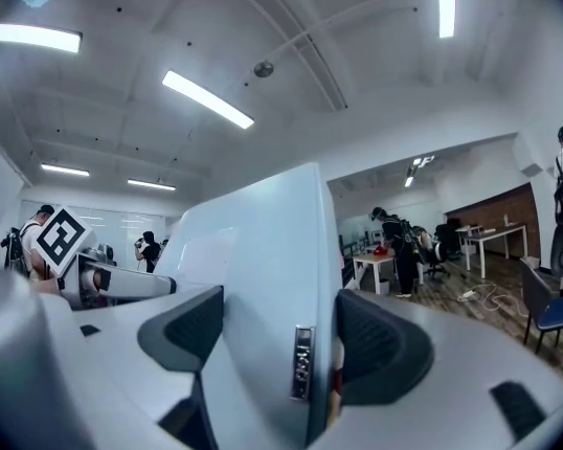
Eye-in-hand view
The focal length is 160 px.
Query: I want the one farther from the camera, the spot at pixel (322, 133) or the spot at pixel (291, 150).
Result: The spot at pixel (291, 150).
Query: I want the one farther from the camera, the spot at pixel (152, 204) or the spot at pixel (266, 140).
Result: The spot at pixel (152, 204).
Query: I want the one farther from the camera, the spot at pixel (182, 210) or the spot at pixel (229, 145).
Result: The spot at pixel (182, 210).
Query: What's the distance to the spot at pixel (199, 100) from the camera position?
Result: Roughly 4.4 ft.
